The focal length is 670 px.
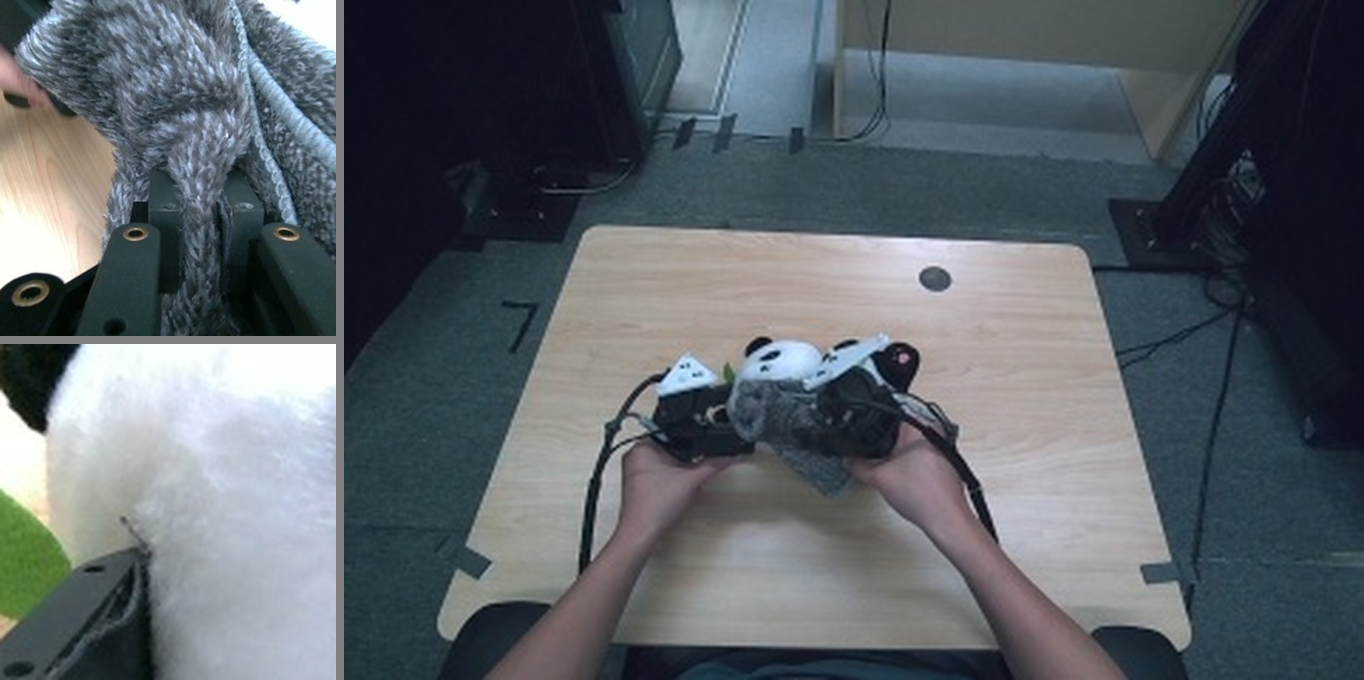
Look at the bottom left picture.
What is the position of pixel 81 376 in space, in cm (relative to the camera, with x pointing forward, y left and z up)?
(11.6, 1.3, 2.1)

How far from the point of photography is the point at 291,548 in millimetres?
78

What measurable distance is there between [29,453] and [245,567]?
13.0cm

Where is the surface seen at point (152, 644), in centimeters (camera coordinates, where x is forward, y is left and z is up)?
(9.2, 0.2, -1.8)

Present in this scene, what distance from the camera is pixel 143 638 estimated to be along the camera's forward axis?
0.295 feet

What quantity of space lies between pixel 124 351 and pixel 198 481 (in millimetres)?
29

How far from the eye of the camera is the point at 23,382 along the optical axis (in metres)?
0.133

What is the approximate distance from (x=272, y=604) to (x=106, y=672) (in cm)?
2.1

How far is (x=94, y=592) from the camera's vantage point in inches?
3.48

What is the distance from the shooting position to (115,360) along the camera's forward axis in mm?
108

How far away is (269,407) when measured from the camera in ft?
0.264

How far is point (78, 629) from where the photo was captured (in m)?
0.080

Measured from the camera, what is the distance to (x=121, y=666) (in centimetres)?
8.4

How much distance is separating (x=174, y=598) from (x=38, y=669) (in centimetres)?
2.3

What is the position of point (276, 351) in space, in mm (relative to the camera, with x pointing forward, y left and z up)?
(95, -15, 22)

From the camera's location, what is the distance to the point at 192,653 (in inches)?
3.40
